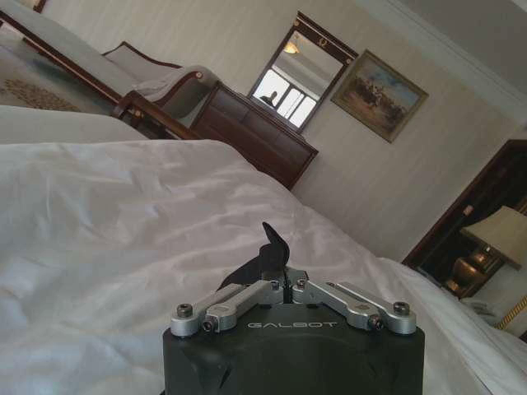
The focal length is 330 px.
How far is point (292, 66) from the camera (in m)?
3.34
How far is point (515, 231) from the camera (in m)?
2.16
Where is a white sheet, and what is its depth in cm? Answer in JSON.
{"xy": [119, 232], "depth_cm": 44.4}
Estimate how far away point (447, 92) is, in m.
3.30
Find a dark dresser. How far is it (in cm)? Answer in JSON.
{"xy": [229, 118], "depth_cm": 305.7}
